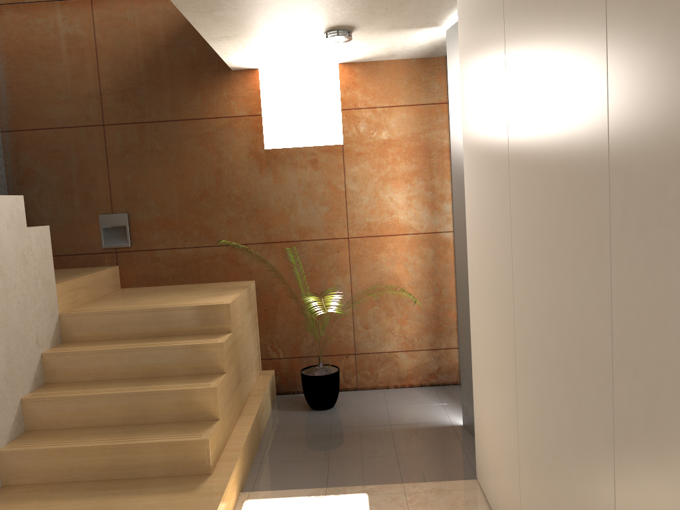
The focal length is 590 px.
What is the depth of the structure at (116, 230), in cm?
458.0
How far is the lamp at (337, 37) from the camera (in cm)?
361.9
